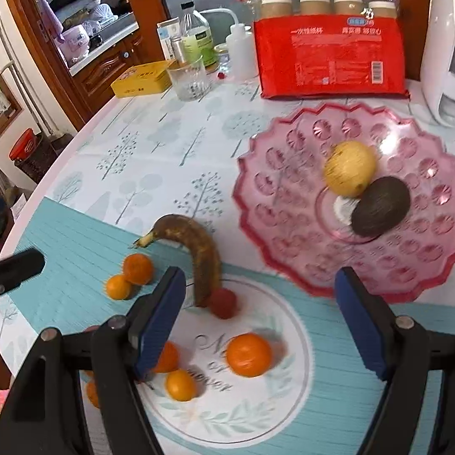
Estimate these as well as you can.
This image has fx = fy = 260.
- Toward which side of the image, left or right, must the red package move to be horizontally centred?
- Left
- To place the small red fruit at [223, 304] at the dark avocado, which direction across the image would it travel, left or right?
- Right
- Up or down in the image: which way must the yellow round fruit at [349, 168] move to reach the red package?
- Up
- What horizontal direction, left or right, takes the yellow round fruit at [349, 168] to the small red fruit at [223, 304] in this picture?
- Left
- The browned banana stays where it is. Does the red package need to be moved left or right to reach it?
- Left
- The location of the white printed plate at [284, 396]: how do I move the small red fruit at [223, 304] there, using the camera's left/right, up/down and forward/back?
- 62 mm to the right, then 91 mm down, then 43 mm back
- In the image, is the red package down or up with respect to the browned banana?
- Up
